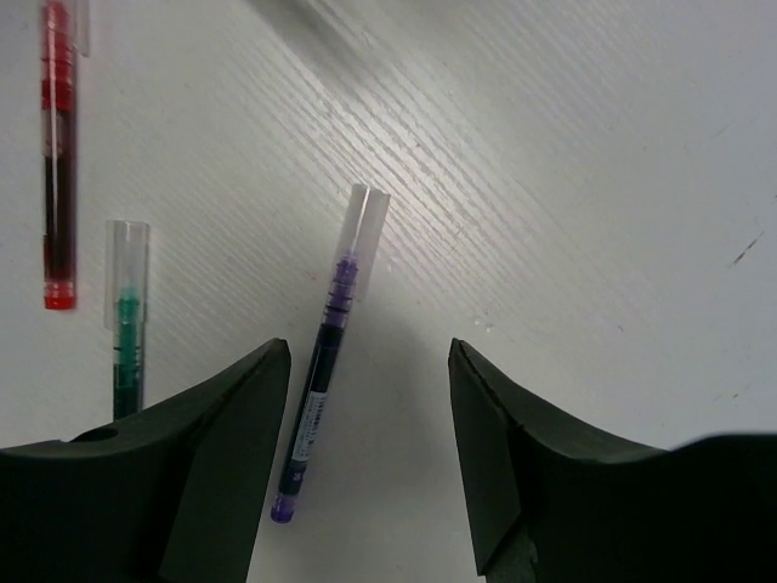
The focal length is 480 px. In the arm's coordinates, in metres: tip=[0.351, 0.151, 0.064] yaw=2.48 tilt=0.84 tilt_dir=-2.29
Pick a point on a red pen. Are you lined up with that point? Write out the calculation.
Red pen: pixel (55, 55)
Where the gripper would land, going straight down: (367, 333)
Gap right in the image ≈ -0.116 m
Gap up in the image ≈ 0.105 m
Image right, in the arm's axes = (cos(yaw), sin(yaw)) = (cos(2.48), sin(2.48)) = (-0.789, 0.614)
Image up, in the arm's axes = (-sin(yaw), cos(yaw)) = (-0.614, -0.789)
Move = gap right × image right + gap up × image up = -0.116 × (-0.789, 0.614) + 0.105 × (-0.614, -0.789) = (0.027, -0.154) m
Goal = tip + move = (0.351, 0.151) + (0.027, -0.154) = (0.378, -0.003) m
Length of the move = √(0.027² + (-0.154)²) = 0.156 m
Lined up (within 0.02 m)? 0.156 ≥ 0.02, so no
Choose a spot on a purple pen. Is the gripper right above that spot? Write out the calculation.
Purple pen: pixel (368, 207)
Where the gripper would land, going straight down: (367, 333)
Gap right in the image ≈ 0.001 m
Gap up in the image ≈ 0.051 m
Image right, in the arm's axes = (cos(yaw), sin(yaw)) = (cos(2.48), sin(2.48)) = (-0.789, 0.614)
Image up, in the arm's axes = (-sin(yaw), cos(yaw)) = (-0.614, -0.789)
Move = gap right × image right + gap up × image up = 0.001 × (-0.789, 0.614) + 0.051 × (-0.614, -0.789) = (-0.032, -0.040) m
Goal = tip + move = (0.351, 0.151) + (-0.032, -0.040) = (0.319, 0.111) m
Length of the move = √((-0.032)² + (-0.040)²) = 0.051 m
Lined up (within 0.02 m)? 0.051 ≥ 0.02, so no
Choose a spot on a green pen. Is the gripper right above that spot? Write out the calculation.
Green pen: pixel (128, 237)
Where the gripper would land, going straight down: (367, 333)
Gap right in the image ≈ -0.093 m
Gap up in the image ≈ 0.038 m
Image right, in the arm's axes = (cos(yaw), sin(yaw)) = (cos(2.48), sin(2.48)) = (-0.789, 0.614)
Image up, in the arm's axes = (-sin(yaw), cos(yaw)) = (-0.614, -0.789)
Move = gap right × image right + gap up × image up = -0.093 × (-0.789, 0.614) + 0.038 × (-0.614, -0.789) = (0.050, -0.087) m
Goal = tip + move = (0.351, 0.151) + (0.050, -0.087) = (0.401, 0.064) m
Length of the move = √(0.050² + (-0.087)²) = 0.100 m
Lined up (within 0.02 m)? 0.100 ≥ 0.02, so no
